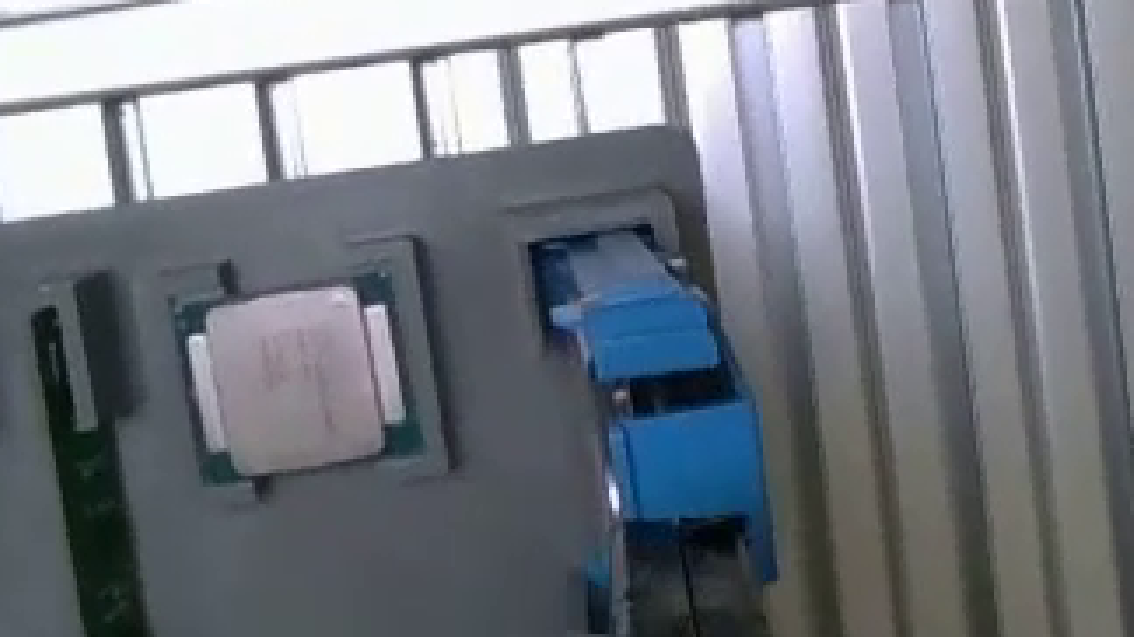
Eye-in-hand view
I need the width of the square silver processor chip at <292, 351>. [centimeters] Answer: 3.9 centimeters
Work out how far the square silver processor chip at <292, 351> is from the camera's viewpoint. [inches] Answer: 13.4 inches
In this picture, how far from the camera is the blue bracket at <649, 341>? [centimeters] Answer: 19.9 centimeters
